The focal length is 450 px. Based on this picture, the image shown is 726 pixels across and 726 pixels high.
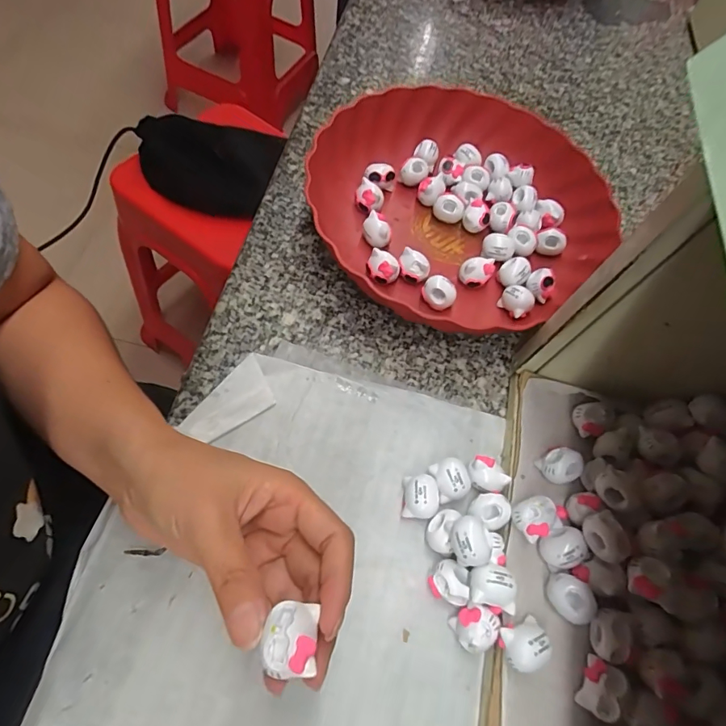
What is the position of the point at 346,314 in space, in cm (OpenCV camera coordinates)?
(-1.3, -3.6, 34.0)

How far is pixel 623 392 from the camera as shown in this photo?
0.297m

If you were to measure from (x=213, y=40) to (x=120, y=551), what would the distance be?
6.704ft

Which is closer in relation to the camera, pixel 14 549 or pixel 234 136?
pixel 14 549

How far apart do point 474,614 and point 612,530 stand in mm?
86

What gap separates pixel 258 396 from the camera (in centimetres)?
29.3

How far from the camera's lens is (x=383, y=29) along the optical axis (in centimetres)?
53.0

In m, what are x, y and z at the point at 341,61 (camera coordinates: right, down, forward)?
(-0.024, -0.325, 0.487)

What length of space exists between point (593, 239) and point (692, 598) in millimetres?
265

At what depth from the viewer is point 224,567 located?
0.588 ft

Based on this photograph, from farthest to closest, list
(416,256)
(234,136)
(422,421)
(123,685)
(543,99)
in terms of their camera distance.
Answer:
(234,136) → (543,99) → (416,256) → (422,421) → (123,685)

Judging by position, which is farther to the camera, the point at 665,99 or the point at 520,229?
the point at 665,99

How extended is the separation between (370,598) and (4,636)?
186mm

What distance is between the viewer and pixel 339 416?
0.986 feet

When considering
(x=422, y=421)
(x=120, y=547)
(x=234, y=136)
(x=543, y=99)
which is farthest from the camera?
(x=234, y=136)

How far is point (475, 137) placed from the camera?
42.8cm

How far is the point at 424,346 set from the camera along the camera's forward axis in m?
0.337

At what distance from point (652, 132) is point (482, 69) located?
0.202 metres

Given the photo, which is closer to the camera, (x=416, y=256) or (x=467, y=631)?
(x=467, y=631)

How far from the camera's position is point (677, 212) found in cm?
18.3

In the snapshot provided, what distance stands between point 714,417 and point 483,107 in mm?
321

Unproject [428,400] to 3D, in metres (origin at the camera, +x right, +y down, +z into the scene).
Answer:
(0.044, 0.025, 0.304)

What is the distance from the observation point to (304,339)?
32.7 cm
